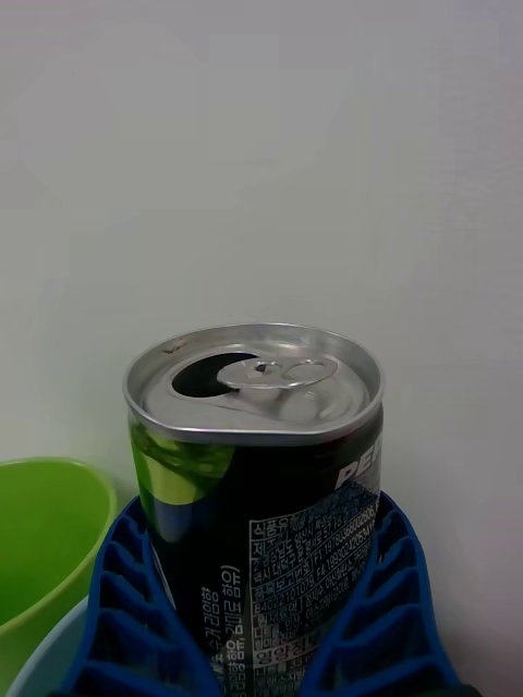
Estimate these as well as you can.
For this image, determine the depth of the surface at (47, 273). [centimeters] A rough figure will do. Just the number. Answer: 29
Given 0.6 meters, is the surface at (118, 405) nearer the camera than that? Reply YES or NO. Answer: YES
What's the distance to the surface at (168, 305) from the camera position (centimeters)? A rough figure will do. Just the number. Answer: 25
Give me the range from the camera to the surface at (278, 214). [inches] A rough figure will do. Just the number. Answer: 8
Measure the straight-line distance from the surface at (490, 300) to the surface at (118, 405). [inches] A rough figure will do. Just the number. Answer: 9
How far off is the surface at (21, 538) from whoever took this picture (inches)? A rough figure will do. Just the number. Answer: 13
